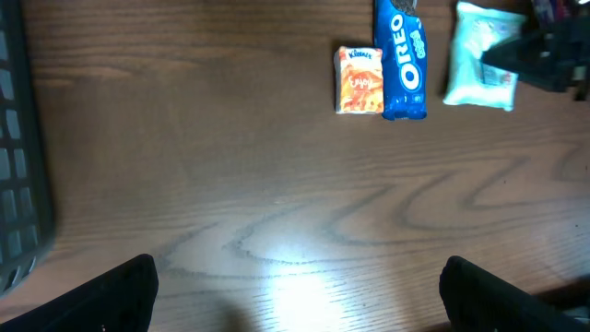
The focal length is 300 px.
(1) Depth reading at the point at (480,297)?
Solution: About 8 cm
(2) Depth reading at the point at (535,215)?
Solution: About 42 cm
(3) Depth reading at the point at (165,98)?
Solution: About 34 cm
(4) Depth reading at the point at (402,161)?
Solution: About 38 cm
(5) Depth reading at the point at (83,102)?
Solution: About 32 cm
(6) Depth reading at the point at (355,175)?
Solution: About 38 cm
